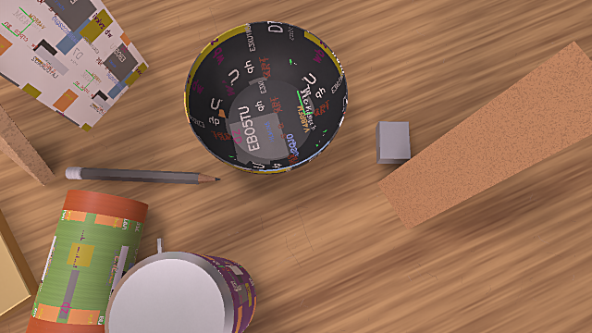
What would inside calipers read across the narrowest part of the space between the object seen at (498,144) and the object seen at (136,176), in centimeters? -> 13.6 centimeters
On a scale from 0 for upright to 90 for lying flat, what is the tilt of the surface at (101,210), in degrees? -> 69 degrees
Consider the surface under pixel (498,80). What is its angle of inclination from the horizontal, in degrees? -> 0 degrees
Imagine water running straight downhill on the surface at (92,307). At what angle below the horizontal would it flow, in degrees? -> 42 degrees
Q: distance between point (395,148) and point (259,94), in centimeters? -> 13.2 centimeters
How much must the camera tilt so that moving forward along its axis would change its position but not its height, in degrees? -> 75 degrees
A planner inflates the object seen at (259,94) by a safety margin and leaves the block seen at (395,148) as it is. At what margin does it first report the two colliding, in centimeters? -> 3.9 centimeters
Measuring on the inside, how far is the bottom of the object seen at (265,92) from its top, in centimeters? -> 5.3 centimeters
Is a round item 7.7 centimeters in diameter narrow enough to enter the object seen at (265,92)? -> Yes
